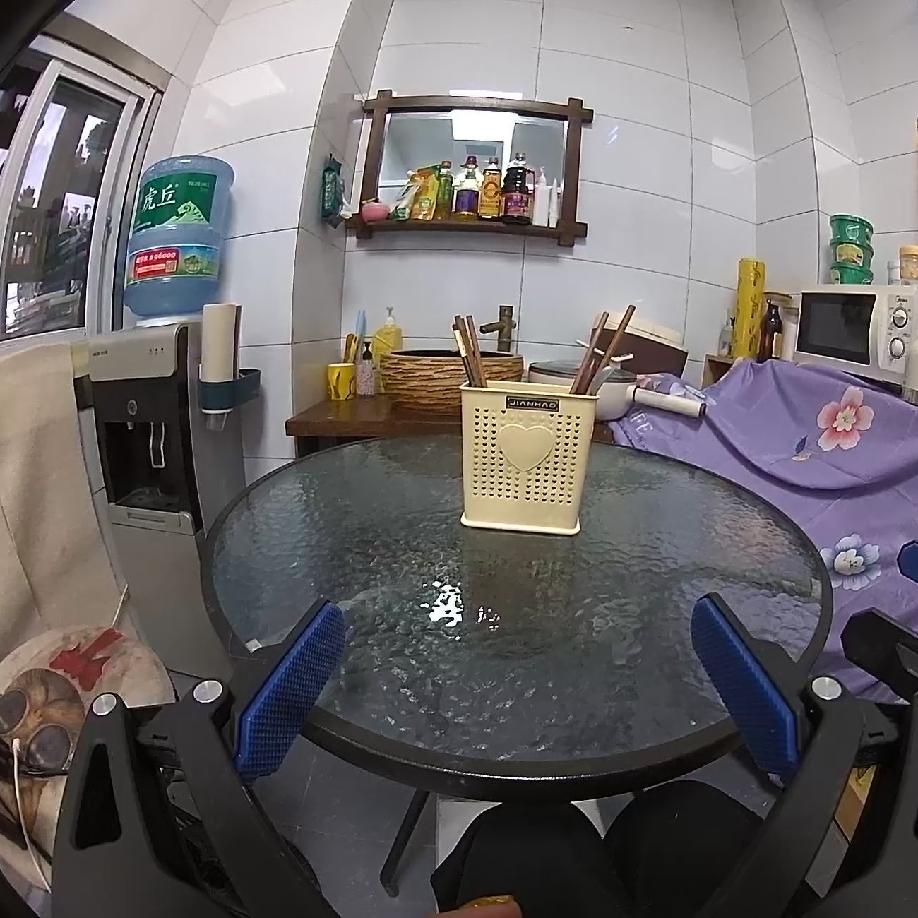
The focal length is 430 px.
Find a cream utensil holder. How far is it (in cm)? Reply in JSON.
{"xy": [525, 435], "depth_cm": 44.3}
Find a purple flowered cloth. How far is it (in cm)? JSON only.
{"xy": [871, 473], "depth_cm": 65.0}
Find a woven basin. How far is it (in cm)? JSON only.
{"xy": [419, 380], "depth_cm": 98.5}
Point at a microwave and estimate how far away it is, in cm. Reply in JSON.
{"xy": [859, 330], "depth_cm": 80.4}
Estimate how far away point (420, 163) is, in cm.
115.1
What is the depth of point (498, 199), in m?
1.140
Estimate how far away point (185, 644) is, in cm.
85.5
